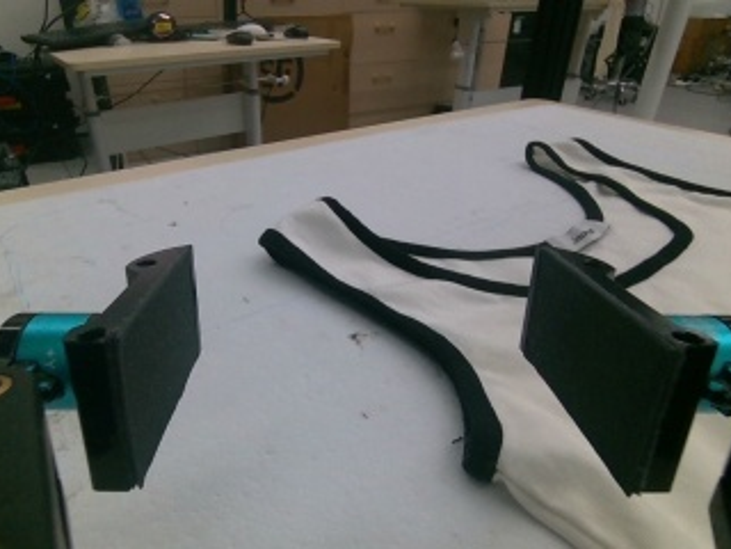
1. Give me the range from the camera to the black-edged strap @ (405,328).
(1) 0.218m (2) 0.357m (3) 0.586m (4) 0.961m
(1) 0.218m
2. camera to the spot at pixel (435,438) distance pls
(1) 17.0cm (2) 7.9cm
(1) 17.0cm
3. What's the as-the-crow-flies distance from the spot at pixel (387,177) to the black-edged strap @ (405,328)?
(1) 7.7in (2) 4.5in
(1) 7.7in
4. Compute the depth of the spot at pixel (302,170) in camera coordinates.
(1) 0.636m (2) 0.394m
(2) 0.394m
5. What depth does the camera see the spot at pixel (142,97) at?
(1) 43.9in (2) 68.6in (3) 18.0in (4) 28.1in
(2) 68.6in
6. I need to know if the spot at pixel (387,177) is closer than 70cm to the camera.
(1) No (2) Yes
(2) Yes
